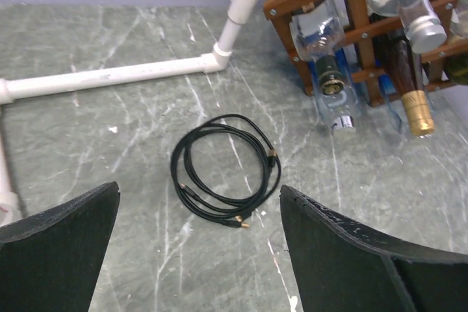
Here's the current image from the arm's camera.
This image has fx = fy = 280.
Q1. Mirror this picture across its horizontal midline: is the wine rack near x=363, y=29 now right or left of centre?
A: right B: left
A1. A

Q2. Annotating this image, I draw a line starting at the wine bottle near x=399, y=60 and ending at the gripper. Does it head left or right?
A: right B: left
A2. B

